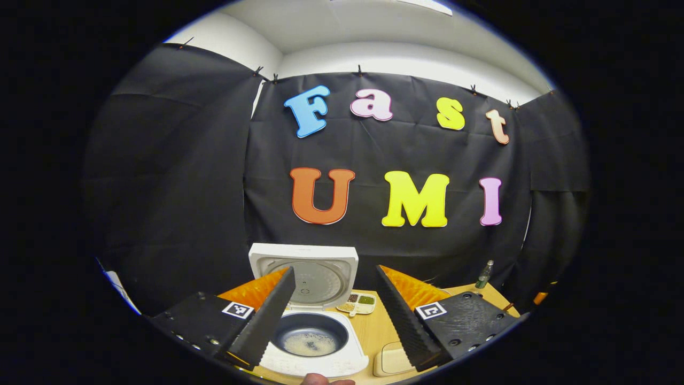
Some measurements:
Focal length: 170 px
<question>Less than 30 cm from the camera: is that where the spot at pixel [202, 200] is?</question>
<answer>no</answer>
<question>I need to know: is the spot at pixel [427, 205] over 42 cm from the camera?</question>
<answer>yes</answer>
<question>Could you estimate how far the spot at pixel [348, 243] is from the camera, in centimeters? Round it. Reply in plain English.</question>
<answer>Measured from the camera, the spot at pixel [348, 243] is 76 cm away.</answer>
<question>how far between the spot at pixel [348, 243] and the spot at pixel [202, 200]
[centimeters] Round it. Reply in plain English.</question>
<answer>Straight-line distance, the spot at pixel [348, 243] to the spot at pixel [202, 200]: 69 cm.</answer>
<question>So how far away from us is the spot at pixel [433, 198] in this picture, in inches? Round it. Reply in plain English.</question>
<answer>The distance between the lens and the spot at pixel [433, 198] is 29 in.</answer>
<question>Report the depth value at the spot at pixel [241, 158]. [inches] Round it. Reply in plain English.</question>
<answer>The spot at pixel [241, 158] appears at a camera distance of 29 in.</answer>
